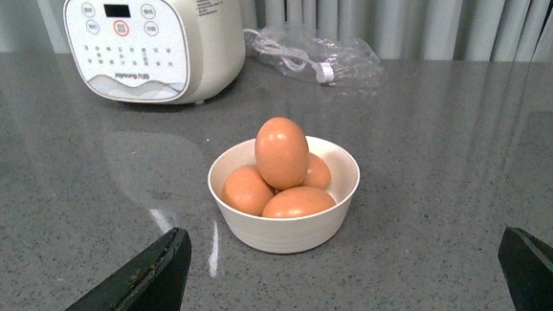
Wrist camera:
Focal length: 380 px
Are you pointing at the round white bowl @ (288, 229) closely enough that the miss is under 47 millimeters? nope
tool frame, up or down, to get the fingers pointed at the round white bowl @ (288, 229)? In gripper coordinates, pointing straight at the round white bowl @ (288, 229) requires the gripper to move down.
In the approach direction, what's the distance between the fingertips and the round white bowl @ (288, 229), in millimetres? Along where the gripper points, the separation between its tips and the round white bowl @ (288, 229) is 124 millimeters.
